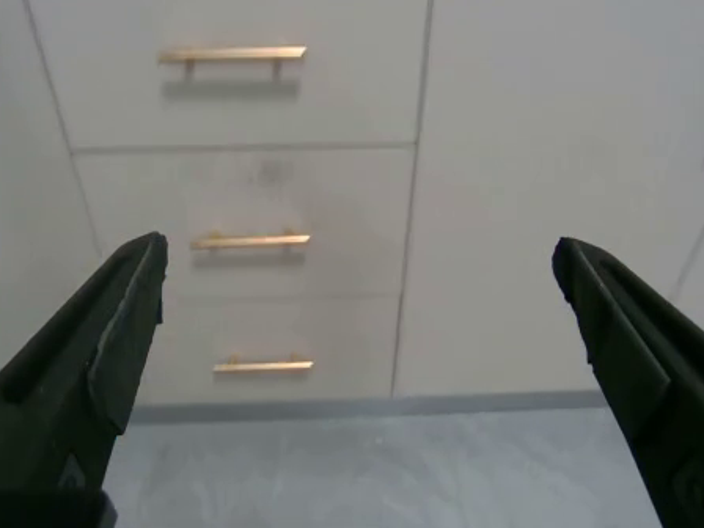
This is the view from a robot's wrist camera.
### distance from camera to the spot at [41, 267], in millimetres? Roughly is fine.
673

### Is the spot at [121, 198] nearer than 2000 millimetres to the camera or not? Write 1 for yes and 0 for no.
1

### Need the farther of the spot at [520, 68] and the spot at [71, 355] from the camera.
spot at [520, 68]

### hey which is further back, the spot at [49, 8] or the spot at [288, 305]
spot at [288, 305]

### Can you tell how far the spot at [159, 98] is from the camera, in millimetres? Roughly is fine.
563

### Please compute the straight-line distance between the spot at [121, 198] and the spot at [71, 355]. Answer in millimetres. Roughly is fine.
596

